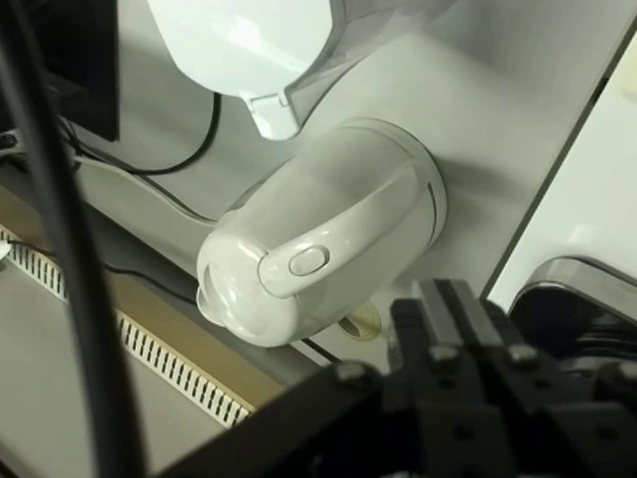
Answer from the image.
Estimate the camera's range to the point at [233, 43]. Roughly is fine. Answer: 0.41 meters
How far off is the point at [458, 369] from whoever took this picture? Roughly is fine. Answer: 0.12 meters
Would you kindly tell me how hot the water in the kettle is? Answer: I can't tell from a photo.
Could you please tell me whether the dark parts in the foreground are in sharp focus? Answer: No, the dark parts in the foreground look blurry.
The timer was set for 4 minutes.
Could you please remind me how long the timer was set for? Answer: The timer was set for 4 minutes.
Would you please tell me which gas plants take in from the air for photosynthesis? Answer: Carbon dioxide.
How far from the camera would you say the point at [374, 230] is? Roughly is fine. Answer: 0.49 meters
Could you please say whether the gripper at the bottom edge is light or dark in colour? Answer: Mostly dark.
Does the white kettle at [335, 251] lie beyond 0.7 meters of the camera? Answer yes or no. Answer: no
